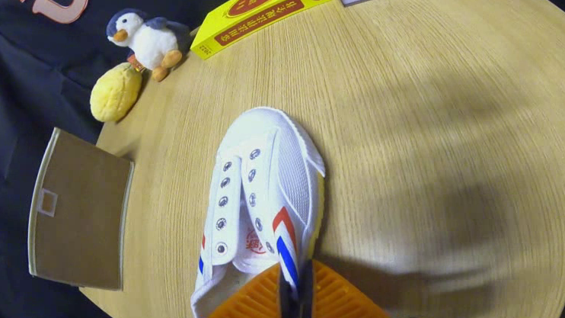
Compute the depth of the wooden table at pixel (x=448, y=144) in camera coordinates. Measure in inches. 6.1in.
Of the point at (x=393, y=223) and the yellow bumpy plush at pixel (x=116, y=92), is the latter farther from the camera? Yes.
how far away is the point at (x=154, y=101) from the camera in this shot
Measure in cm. 46.5cm.
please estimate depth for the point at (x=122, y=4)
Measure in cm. 51.5cm.
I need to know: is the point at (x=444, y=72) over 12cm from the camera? Yes.
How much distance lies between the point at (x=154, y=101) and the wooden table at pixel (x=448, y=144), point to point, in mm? 513mm.
